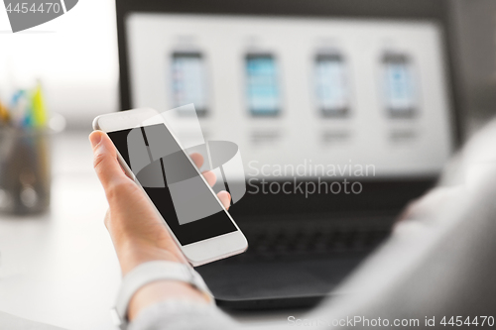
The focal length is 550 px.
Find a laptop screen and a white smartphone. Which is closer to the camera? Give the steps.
Laptop screen: pixel (303, 90), depth ≈ 56.5 cm
White smartphone: pixel (163, 188), depth ≈ 37.6 cm
Comparison: 37.6 < 56.5
Closer to the camera: white smartphone
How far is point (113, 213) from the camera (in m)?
0.36
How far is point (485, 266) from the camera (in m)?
0.33
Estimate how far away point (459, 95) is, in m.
0.62
